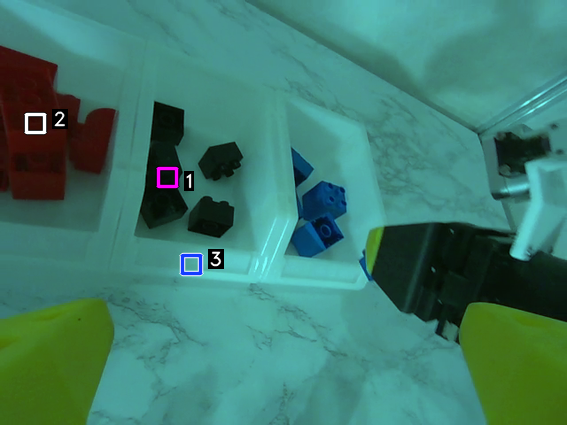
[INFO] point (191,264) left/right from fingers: left: 72 millimetres
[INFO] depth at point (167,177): 294 millimetres
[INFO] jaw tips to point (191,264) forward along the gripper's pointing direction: 140 millimetres
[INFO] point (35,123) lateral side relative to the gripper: left
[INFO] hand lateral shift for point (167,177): left: 102 millimetres
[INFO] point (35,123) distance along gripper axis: 150 millimetres
